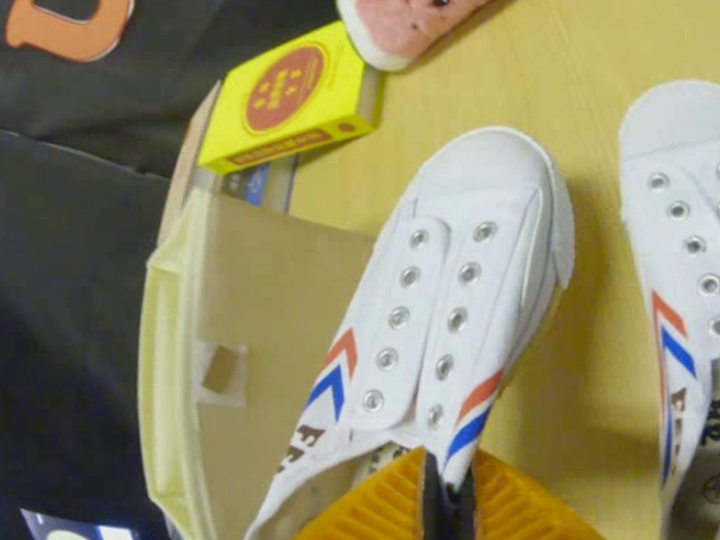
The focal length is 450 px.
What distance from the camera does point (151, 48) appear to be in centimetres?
66.5

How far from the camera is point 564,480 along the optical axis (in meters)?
0.186

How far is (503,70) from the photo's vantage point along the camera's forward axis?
0.306 metres

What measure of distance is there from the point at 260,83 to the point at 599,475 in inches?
21.97

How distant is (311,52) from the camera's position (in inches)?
18.31

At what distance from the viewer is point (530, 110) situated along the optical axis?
0.275m

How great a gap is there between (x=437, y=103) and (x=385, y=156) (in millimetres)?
76

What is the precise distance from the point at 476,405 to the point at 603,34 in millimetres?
283

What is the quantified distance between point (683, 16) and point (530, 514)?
309 mm

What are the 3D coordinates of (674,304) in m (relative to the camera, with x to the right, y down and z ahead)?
(0.103, 0.015, 0.123)

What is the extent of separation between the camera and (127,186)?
990mm

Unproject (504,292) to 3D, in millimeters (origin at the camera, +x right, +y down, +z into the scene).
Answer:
(44, 8, 134)

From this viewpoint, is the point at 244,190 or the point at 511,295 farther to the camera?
the point at 244,190

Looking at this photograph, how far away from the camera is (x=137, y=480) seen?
91.4 cm

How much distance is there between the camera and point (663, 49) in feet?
0.629

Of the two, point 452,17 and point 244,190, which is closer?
point 452,17

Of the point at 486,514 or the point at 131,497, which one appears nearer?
the point at 486,514
